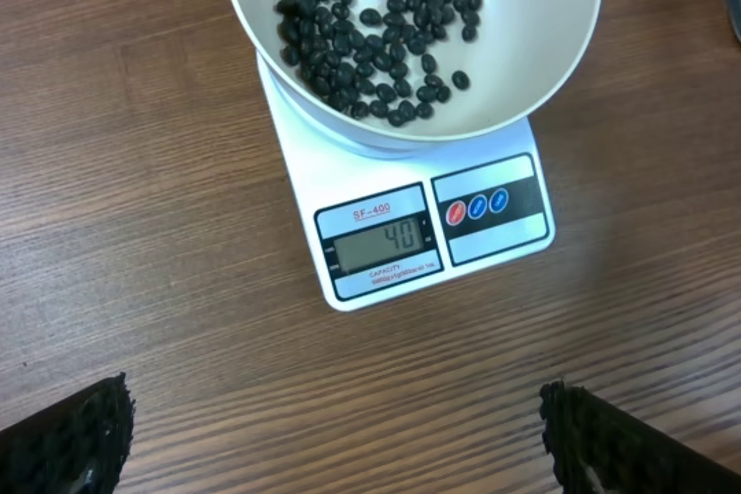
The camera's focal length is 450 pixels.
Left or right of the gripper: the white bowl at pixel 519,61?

right

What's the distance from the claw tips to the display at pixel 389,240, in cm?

17.5 cm

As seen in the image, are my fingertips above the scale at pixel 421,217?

no

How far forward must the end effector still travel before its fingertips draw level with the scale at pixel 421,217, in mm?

176 mm

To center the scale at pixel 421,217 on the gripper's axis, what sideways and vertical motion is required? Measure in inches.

1.7 in to the right, 1.1 in down

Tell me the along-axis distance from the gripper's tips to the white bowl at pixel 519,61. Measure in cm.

18.1 cm

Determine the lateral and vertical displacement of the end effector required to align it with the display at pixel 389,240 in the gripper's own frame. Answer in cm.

2.4 cm to the right, 4.0 cm down

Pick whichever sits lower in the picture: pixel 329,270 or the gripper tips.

the gripper tips

